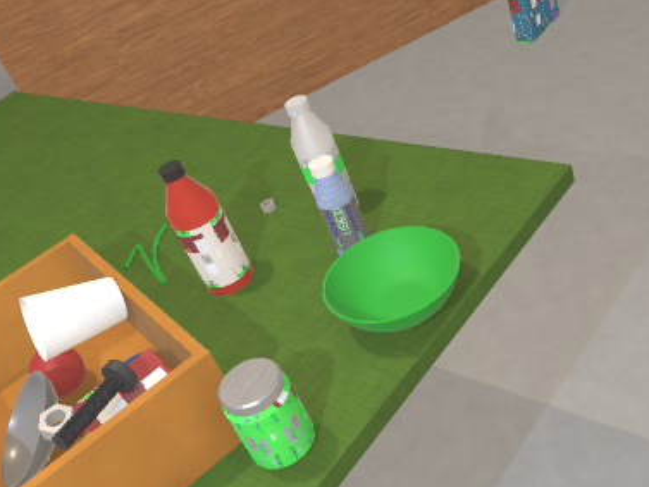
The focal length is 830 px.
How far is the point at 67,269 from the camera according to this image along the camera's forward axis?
1096 mm

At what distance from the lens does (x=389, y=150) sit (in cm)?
122.8

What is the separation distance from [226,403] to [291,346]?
192mm

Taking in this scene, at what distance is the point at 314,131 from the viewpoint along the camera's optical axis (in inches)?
41.71

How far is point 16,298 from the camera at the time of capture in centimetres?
106.9

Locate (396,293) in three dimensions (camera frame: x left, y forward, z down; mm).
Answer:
(-85, 963, 58)

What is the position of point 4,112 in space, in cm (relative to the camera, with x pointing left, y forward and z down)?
(73.1, 194.0, -30.0)

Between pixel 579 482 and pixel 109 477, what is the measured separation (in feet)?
3.94

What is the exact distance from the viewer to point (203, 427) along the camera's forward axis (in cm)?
83.5

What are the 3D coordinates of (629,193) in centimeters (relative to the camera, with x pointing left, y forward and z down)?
(-88.6, 235.9, -14.5)

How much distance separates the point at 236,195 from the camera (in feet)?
4.20

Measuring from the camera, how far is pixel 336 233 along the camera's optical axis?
1029 mm

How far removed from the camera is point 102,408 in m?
0.84

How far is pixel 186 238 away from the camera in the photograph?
3.388 ft
